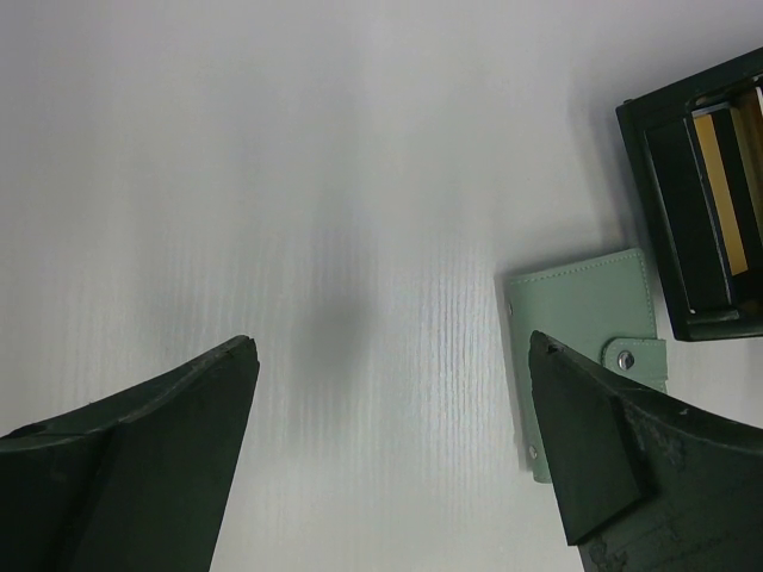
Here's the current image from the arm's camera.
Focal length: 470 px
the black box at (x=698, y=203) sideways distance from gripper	14 cm to the right
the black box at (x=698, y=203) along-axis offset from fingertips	8 cm
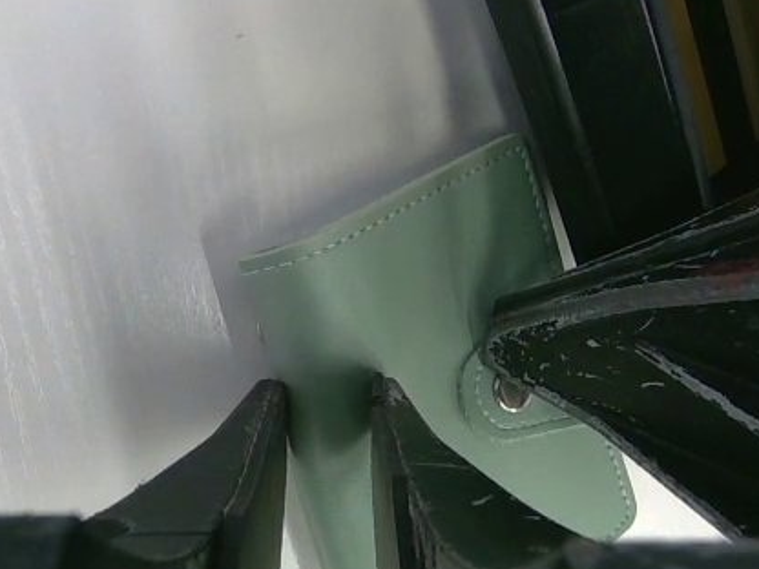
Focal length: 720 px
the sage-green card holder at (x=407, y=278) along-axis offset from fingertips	2 cm
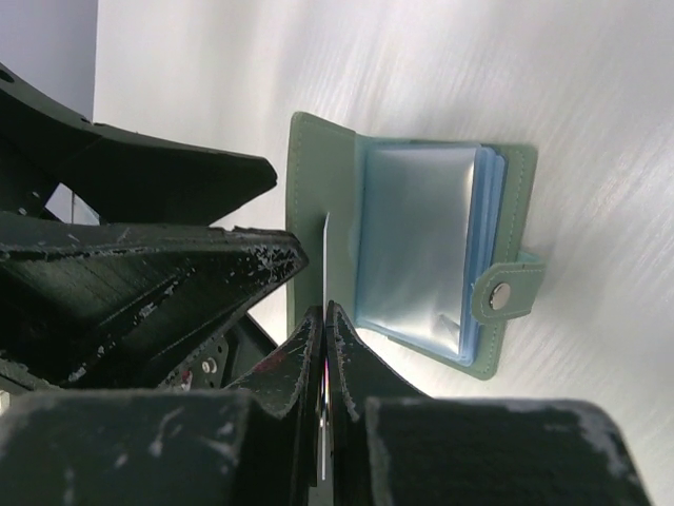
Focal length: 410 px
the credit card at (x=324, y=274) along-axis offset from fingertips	2 cm
